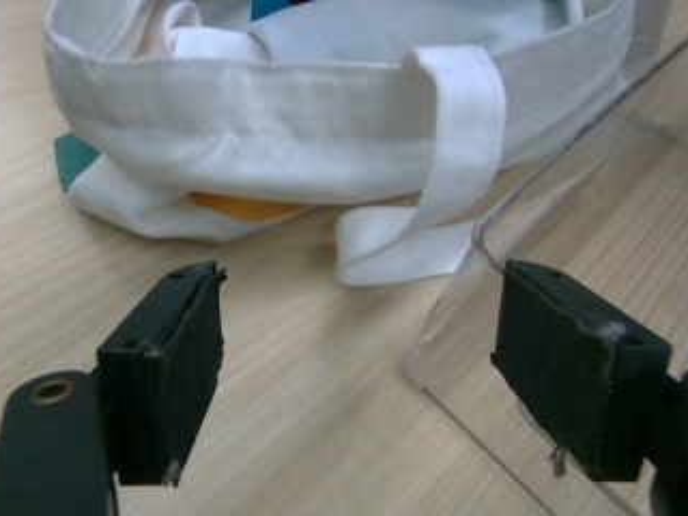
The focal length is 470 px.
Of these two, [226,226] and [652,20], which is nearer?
[226,226]

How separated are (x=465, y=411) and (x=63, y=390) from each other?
142 millimetres

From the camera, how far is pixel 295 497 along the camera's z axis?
0.483 ft

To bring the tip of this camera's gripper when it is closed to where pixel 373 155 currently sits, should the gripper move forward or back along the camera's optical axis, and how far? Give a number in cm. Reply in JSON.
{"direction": "forward", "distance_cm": 5.5}

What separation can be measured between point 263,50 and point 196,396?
16.0 centimetres

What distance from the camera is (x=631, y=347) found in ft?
0.222

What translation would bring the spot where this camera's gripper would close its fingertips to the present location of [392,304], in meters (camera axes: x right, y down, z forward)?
(0.015, 0.012, 0.083)

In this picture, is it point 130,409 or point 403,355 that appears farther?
point 403,355

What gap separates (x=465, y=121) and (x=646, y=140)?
0.234 metres

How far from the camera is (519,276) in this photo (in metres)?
0.092

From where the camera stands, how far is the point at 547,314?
8.2 cm

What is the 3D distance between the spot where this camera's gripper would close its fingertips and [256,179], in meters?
0.067

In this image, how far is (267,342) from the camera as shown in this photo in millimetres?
177

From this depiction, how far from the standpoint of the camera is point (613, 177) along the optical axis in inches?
10.65

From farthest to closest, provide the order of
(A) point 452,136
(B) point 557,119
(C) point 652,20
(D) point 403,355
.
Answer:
1. (C) point 652,20
2. (B) point 557,119
3. (D) point 403,355
4. (A) point 452,136

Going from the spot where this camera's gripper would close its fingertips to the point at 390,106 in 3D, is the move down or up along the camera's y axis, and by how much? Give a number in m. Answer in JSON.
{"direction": "up", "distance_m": 0.058}

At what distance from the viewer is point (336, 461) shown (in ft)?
0.511

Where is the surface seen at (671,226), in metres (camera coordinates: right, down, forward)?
(0.174, -0.017, 0.254)

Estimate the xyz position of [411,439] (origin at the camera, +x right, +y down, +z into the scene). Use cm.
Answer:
(2.4, 6.4, 16.4)

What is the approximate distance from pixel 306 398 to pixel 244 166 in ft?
0.277

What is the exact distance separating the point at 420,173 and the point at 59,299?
14.5cm

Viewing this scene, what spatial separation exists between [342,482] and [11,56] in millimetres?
279

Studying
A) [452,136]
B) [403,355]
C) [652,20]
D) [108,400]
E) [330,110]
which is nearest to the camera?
[108,400]

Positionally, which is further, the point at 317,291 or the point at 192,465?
the point at 317,291

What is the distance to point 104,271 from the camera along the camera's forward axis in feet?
0.597

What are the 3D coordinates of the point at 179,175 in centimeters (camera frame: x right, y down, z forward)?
(-5.4, -2.7, 15.2)

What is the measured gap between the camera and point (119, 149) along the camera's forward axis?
147 mm
